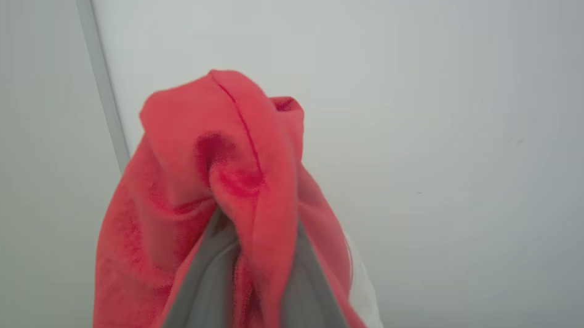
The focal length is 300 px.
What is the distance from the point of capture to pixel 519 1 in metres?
0.381

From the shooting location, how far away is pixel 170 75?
0.542 metres

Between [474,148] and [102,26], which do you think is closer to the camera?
[474,148]

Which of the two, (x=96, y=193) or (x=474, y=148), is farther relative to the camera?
(x=96, y=193)

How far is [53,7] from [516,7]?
0.686 meters

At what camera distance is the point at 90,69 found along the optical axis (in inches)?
20.95

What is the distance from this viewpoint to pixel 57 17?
46.8 centimetres

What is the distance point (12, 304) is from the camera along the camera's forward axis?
432 millimetres

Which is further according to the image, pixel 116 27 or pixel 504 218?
pixel 116 27

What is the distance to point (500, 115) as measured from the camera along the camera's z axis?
42.3 cm

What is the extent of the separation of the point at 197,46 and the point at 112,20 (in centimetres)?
19.3

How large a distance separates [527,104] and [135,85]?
646 mm

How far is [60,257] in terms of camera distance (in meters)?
0.508

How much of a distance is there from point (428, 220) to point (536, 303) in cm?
21.5

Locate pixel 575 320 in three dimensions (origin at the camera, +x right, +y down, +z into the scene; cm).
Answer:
(44.6, 24.7, 47.2)

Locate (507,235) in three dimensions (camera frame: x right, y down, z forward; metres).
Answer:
(0.323, 0.108, 0.464)

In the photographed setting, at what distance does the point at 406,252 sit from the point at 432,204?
0.096 meters

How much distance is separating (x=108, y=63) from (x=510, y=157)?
713 millimetres

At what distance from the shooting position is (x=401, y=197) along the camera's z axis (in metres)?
0.493

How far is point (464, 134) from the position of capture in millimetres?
441

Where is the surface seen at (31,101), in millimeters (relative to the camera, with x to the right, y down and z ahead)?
(-419, -102, 441)
